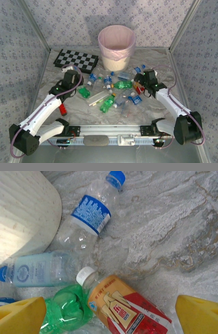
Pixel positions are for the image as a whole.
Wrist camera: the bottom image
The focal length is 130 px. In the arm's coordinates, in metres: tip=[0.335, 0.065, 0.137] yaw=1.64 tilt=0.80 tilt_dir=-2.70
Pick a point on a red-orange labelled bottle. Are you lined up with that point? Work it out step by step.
Red-orange labelled bottle: pixel (126, 310)
Where the gripper would land if lowered straight down: (131, 298)
Gap right in the image ≈ -0.005 m
Gap up in the image ≈ -0.012 m
Image right, in the arm's axes = (cos(yaw), sin(yaw)) = (cos(1.64), sin(1.64)) = (-0.069, 0.998)
Image up, in the arm's axes = (-sin(yaw), cos(yaw)) = (-0.998, -0.069)
Move = gap right · image right + gap up · image up = -0.005 · (-0.069, 0.998) + (-0.012) · (-0.998, -0.069) = (0.012, -0.004) m
Target = tip + move = (0.335, 0.065) + (0.012, -0.004) = (0.347, 0.061) m
Distance to move = √(0.012² + (-0.004)²) = 0.013 m
Lined up (within 0.02 m)? 0.013 < 0.02, so yes
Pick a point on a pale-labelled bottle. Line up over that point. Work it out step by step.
Pale-labelled bottle: pixel (37, 269)
Where the gripper would land if lowered straight down: (131, 298)
Gap right in the image ≈ -0.139 m
Gap up in the image ≈ 0.043 m
Image right, in the arm's axes = (cos(yaw), sin(yaw)) = (cos(1.64), sin(1.64)) = (-0.069, 0.998)
Image up, in the arm's axes = (-sin(yaw), cos(yaw)) = (-0.998, -0.069)
Move = gap right · image right + gap up · image up = -0.139 · (-0.069, 0.998) + 0.043 · (-0.998, -0.069) = (-0.033, -0.142) m
Target = tip + move = (0.335, 0.065) + (-0.033, -0.142) = (0.302, -0.077) m
Distance to move = √((-0.033)² + (-0.142)²) = 0.146 m
Already lined up (within 0.02 m)? 0.146 ≥ 0.02, so no
